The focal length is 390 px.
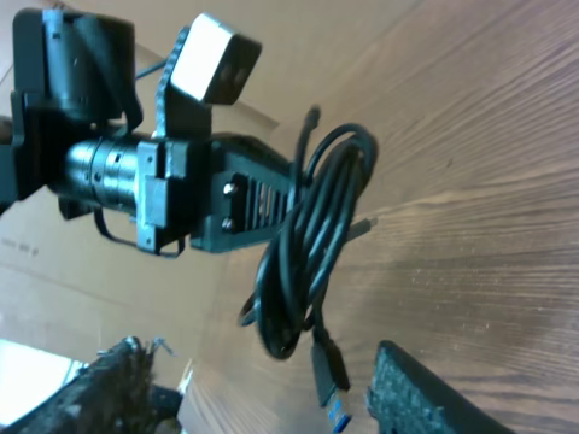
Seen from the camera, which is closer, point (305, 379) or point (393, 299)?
point (393, 299)

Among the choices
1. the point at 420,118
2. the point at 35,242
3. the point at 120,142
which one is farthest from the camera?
the point at 35,242

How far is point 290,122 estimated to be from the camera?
1.004 meters

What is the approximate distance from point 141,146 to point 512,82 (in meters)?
0.361

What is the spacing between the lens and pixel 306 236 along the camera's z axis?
14.6 centimetres

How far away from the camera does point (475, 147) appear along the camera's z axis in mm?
399

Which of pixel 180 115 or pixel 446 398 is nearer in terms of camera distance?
pixel 446 398

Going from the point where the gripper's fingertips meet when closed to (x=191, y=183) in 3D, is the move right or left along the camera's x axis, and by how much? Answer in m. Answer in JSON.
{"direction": "left", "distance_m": 0.048}

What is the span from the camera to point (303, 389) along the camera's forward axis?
49.8 cm

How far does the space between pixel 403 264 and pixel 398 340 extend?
0.264 feet

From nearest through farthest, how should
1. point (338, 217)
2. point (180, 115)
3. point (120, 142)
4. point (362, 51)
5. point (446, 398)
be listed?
point (446, 398) → point (338, 217) → point (180, 115) → point (120, 142) → point (362, 51)

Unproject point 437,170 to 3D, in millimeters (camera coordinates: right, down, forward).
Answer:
(161, -51, 436)

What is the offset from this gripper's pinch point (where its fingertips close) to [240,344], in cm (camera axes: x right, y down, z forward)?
(-8.7, 20.5, 63.9)

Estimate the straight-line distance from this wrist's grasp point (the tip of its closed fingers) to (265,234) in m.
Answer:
0.133

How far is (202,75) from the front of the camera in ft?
0.667

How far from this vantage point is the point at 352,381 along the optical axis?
42.5 centimetres

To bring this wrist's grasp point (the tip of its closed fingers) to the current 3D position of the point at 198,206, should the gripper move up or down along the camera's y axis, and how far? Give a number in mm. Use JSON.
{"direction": "up", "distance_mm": 40}

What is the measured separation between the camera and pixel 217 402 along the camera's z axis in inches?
28.67

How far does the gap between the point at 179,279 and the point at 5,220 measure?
402mm

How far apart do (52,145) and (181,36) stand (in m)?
0.120

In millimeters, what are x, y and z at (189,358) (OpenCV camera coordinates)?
(-243, 345, 942)

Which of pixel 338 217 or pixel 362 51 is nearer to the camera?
pixel 338 217

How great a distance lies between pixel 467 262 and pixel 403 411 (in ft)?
1.008

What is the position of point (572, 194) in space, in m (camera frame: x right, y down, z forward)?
(0.205, -0.016, 0.295)

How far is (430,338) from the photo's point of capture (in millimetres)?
358

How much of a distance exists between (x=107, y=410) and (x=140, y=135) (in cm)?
21.6

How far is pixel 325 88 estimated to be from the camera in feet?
2.854
